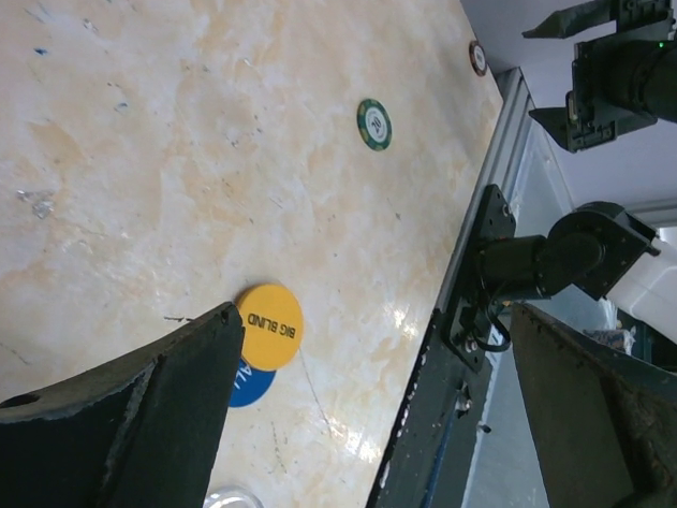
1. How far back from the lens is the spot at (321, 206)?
~30.9 centimetres
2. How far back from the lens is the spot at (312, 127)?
~31.0 centimetres
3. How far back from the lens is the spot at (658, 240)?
~36.0 centimetres
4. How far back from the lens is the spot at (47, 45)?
~19.9 centimetres
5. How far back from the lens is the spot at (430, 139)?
~42.4 centimetres
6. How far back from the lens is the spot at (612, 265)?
~35.6 centimetres
